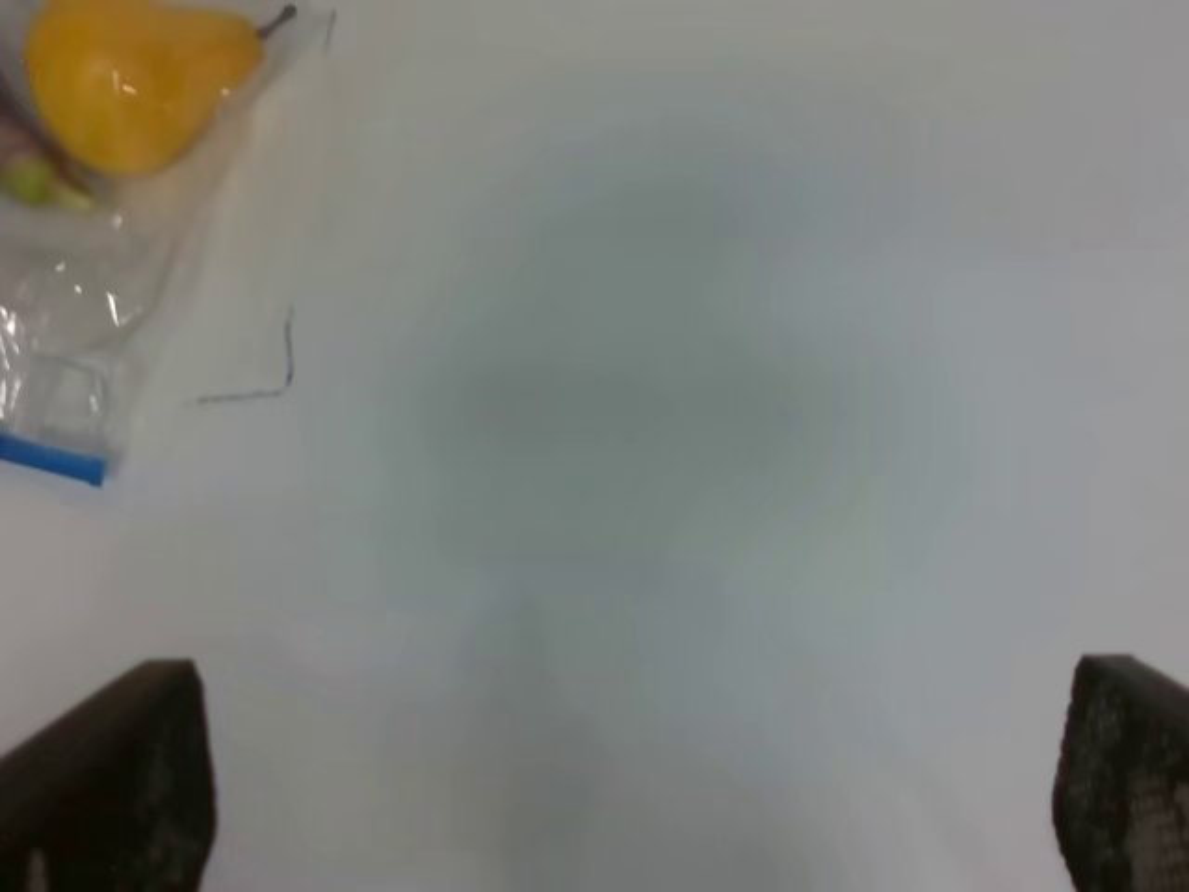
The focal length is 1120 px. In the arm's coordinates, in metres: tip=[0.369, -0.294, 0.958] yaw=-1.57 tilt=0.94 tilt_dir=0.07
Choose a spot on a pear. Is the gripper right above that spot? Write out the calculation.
Pear: pixel (130, 78)
Spot straight below the gripper: below the picture
Error right in the picture ~ -0.201 m
Error up in the picture ~ 0.319 m
Picture right, in the arm's axes = (cos(yaw), sin(yaw)) = (cos(-1.57), sin(-1.57)) = (0.001, -1.000)
Picture up, in the arm's axes = (-sin(yaw), cos(yaw)) = (1.000, 0.001)
Move = error right * picture right + error up * picture up = -0.201 * (0.001, -1.000) + 0.319 * (1.000, 0.001) = (0.319, 0.201) m
New position = tip + move = (0.369, -0.294) + (0.319, 0.201) = (0.688, -0.093) m
Length of the move = sqrt(0.319**2 + 0.201**2) = 0.377 m
Lined up (within 0.02 m)? 0.377 >= 0.02, so no
